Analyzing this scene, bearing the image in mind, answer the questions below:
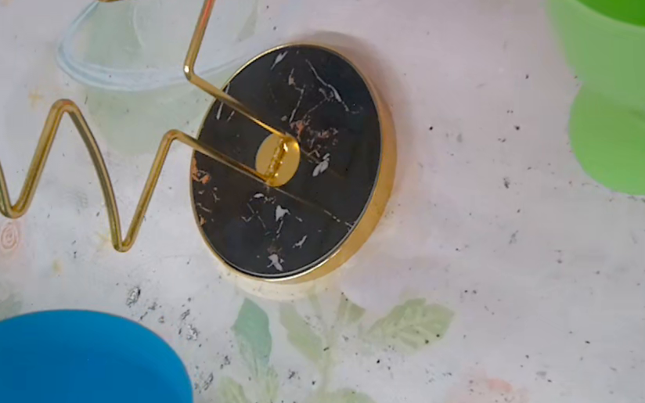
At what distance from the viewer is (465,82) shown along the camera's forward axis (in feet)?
1.093

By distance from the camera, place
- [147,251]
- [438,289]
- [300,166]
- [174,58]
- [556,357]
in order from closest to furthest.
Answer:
[556,357] → [438,289] → [300,166] → [147,251] → [174,58]

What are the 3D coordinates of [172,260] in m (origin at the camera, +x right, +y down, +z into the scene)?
(-0.120, 0.046, 0.416)

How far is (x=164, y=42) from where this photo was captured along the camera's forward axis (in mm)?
471

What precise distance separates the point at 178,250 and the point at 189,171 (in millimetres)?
60

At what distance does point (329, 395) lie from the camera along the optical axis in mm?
329

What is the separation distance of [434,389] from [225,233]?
0.563 feet

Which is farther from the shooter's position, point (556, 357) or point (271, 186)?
point (271, 186)

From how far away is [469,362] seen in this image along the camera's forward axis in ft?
0.965

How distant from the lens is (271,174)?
1.174ft

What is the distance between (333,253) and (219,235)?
0.301 ft

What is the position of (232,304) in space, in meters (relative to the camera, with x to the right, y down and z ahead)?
(-0.066, 0.072, 0.379)

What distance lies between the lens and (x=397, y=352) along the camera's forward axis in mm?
315

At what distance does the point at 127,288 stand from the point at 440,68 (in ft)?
0.962

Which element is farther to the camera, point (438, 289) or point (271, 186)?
point (271, 186)

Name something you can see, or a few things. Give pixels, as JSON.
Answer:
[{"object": "gold wine glass rack", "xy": [290, 162]}]

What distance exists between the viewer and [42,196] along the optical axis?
0.510 meters

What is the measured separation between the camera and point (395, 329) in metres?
0.318
